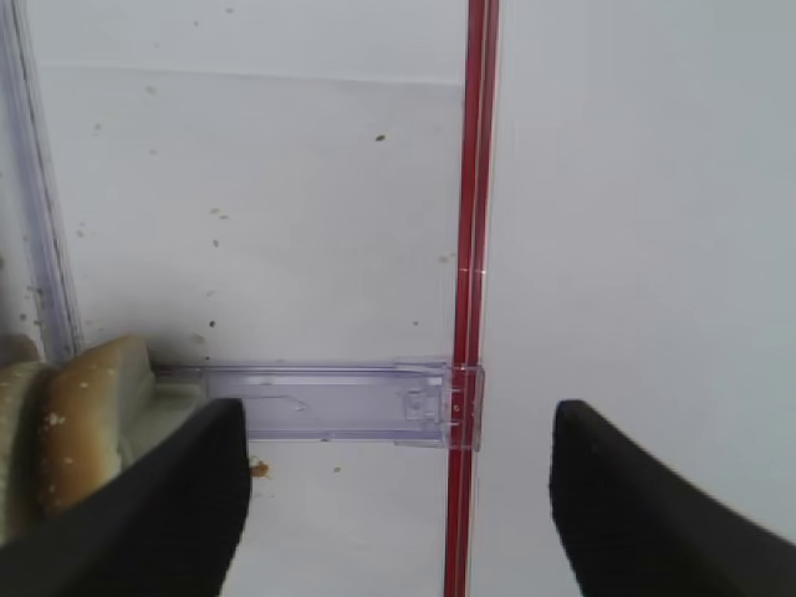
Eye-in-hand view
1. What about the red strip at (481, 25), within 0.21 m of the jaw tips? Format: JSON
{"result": true}
